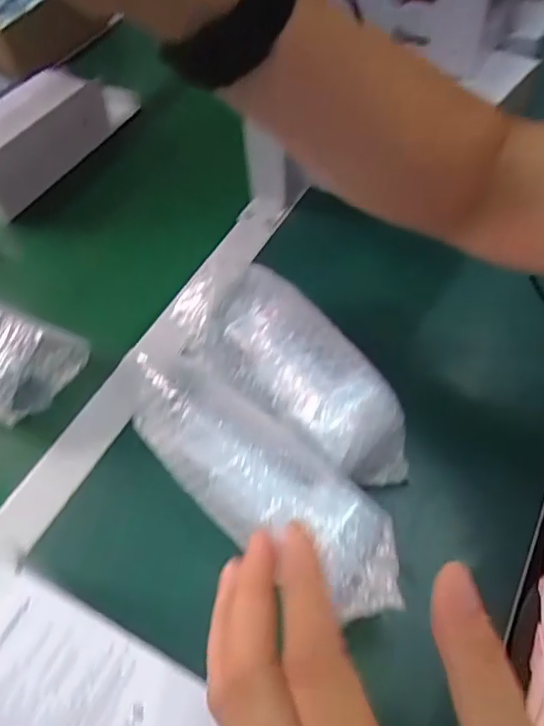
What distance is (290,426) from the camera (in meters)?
0.37

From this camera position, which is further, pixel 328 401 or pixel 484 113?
pixel 328 401

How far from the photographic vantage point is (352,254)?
1.762 feet

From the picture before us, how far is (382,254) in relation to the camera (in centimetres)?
52.3

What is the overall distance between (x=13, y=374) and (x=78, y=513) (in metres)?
0.11

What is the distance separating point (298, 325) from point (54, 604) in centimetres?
23.1

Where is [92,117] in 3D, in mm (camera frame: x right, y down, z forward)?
(-196, -267, 614)

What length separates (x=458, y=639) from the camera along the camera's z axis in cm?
18.0

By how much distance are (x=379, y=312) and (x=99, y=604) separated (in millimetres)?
342

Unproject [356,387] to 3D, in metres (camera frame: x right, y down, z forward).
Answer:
(0.054, 0.015, 0.363)

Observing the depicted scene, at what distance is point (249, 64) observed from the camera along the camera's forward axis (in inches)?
9.95

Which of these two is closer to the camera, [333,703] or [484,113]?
[333,703]

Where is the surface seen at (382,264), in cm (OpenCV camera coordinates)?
(10.3, -9.1, 52.5)

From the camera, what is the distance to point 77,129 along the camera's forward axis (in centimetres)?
60.3

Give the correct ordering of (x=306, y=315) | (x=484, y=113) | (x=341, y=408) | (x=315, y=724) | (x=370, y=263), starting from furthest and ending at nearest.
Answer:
(x=370, y=263)
(x=306, y=315)
(x=341, y=408)
(x=484, y=113)
(x=315, y=724)

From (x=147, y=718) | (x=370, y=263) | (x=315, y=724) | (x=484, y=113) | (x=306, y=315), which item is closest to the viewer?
(x=315, y=724)

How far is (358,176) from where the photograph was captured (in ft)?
1.07

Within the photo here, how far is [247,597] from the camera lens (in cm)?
19.8

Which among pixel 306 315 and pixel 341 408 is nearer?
pixel 341 408

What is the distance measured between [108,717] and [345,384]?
0.725 feet

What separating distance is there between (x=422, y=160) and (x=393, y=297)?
22.1 cm

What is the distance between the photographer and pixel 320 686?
16.9cm

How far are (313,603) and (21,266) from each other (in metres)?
0.58
